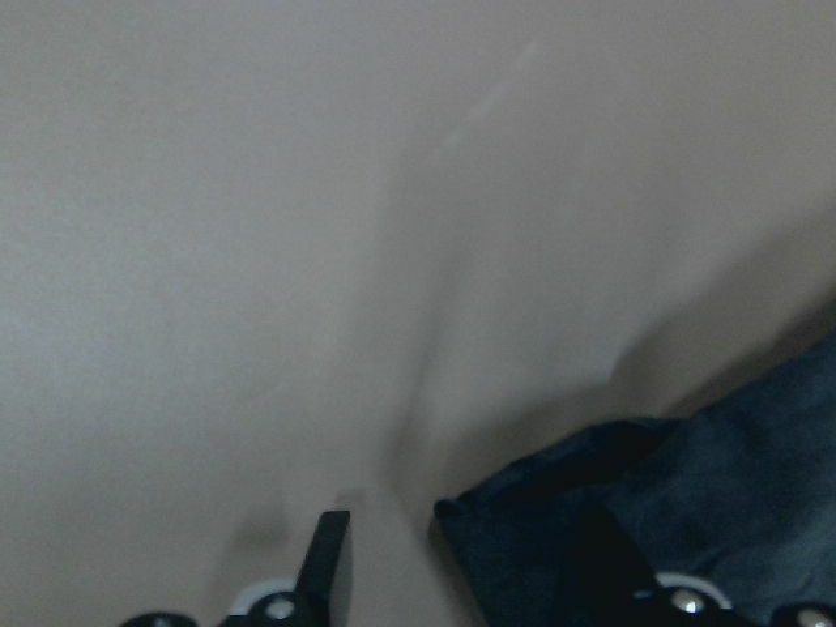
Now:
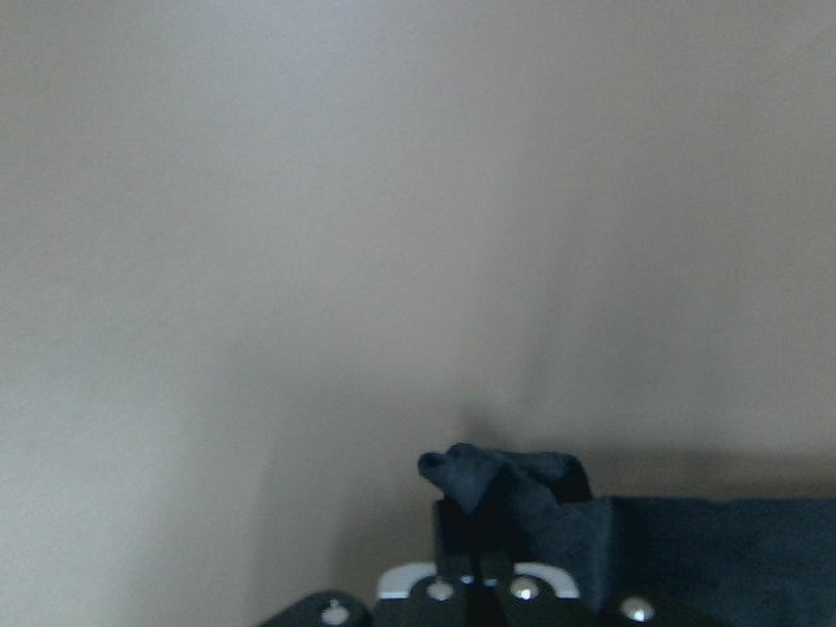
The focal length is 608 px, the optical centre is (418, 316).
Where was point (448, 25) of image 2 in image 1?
out of view
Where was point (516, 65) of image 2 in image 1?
out of view
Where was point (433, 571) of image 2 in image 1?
on the gripper
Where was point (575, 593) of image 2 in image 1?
on the gripper
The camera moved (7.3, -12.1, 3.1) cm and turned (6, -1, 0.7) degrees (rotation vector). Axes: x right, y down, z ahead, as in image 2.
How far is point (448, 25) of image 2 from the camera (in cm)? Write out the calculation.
In image 1: out of view, so can't triangulate
Estimated depth ≈ 21.7 cm
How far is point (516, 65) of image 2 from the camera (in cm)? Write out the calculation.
In image 1: out of view, so can't triangulate
Estimated depth ≈ 22.1 cm
